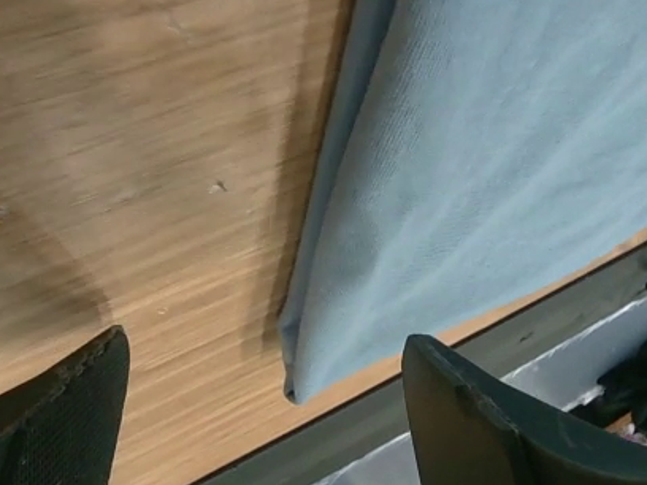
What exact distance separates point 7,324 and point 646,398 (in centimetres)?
79.6

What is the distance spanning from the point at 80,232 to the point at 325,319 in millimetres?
77

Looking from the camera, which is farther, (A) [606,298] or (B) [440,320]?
(A) [606,298]

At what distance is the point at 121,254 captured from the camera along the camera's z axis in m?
0.134

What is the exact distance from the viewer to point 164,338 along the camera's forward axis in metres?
0.171

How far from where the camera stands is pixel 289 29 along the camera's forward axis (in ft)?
0.370

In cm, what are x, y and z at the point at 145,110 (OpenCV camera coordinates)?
(-3.2, -2.3, 10.9)

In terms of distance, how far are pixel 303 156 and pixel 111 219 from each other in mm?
45

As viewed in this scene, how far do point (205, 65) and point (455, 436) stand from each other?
78 mm

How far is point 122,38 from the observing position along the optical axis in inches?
3.77

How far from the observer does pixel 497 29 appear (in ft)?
0.396

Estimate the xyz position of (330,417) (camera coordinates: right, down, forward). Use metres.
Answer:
(0.003, 0.089, 0.314)

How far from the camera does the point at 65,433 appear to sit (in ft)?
0.322

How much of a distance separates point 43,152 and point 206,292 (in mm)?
70

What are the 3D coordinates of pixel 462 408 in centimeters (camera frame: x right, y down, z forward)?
(2.3, 2.7, 10.3)

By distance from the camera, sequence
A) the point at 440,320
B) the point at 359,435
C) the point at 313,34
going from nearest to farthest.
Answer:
the point at 313,34
the point at 440,320
the point at 359,435

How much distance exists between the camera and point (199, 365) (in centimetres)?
19.5

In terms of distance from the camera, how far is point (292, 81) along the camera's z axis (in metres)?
0.123

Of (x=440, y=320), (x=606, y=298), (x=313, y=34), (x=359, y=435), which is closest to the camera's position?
(x=313, y=34)

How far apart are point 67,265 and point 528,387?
0.485 metres

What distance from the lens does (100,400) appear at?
0.393 feet

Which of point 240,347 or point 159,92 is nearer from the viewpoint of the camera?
point 159,92

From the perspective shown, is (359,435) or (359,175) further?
(359,435)
